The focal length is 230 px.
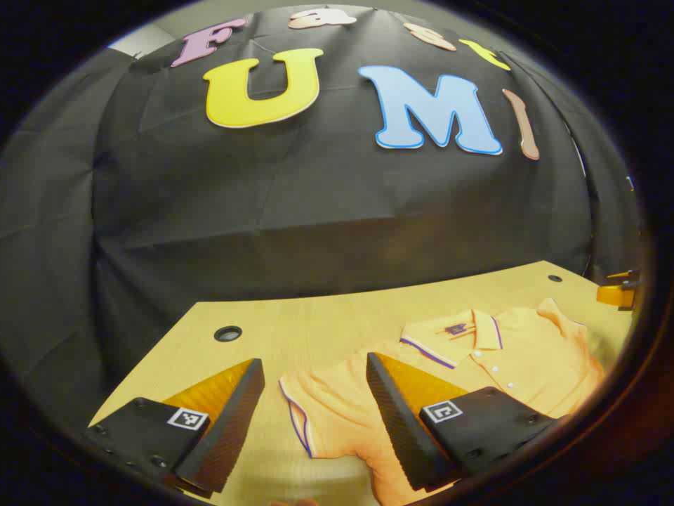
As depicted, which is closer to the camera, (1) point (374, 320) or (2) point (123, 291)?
(1) point (374, 320)

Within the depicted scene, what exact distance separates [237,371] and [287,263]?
0.439m

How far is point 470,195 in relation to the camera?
1.671 feet

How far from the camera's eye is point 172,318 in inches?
22.29

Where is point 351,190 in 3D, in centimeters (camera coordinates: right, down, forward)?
(3.6, -16.5, 50.7)

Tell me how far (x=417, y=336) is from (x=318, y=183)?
418mm

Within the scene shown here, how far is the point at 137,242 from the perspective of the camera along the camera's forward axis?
1.588 feet

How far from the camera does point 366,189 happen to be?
0.508m

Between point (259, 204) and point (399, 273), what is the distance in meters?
0.396

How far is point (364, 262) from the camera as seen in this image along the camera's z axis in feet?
1.794

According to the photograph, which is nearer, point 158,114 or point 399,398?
point 399,398

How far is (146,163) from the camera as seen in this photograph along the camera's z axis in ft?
1.404

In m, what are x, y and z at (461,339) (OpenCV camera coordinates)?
(0.218, 0.163, 0.314)

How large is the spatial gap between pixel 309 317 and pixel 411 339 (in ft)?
0.703

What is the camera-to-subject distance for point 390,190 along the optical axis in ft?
1.666

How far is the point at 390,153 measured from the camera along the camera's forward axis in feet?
1.612

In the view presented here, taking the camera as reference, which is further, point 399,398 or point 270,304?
point 270,304
